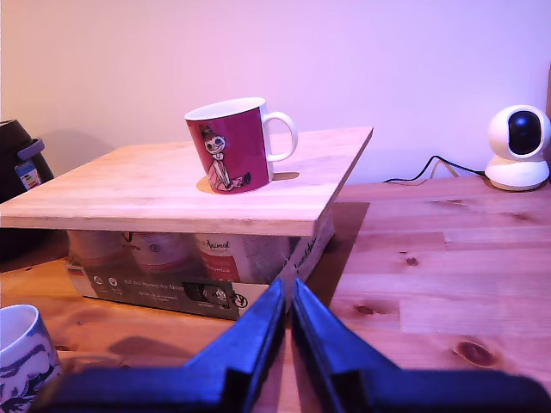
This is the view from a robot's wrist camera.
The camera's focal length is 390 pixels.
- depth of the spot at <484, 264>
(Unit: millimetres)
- 450 mm.
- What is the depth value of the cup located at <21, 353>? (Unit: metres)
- 0.294 m.
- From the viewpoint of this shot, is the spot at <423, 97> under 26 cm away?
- No.
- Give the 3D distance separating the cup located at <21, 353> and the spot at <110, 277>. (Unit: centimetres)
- 20.4 cm.
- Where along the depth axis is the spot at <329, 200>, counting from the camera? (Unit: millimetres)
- 355 mm.
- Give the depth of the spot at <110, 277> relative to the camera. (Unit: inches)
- 19.5 in.
